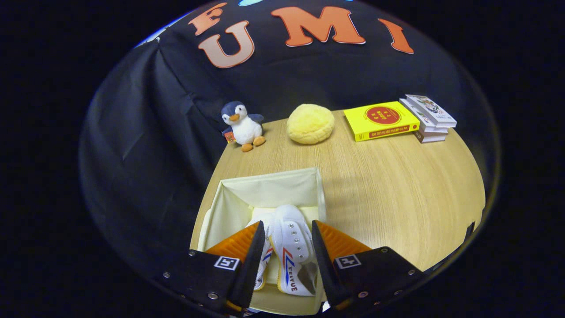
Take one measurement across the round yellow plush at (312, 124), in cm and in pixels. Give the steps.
True size ~ 15.8 cm
Edge pixels: (286, 122), (333, 126)
Apparent size = sqrt((333 - 286)**2 + (126 - 122)**2) = 47 px
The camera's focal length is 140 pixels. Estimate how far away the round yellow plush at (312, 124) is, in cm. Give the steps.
Distance from the camera = focal length * true size / apparent size = 140 * 15.8 / 47 = 47.1 cm
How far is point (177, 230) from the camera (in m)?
0.617
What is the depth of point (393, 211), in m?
0.276
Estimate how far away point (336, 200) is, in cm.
35.2
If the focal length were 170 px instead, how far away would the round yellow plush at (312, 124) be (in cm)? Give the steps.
Distance from the camera = focal length * true size / apparent size = 170 * 15.8 / 47 = 57.1 cm
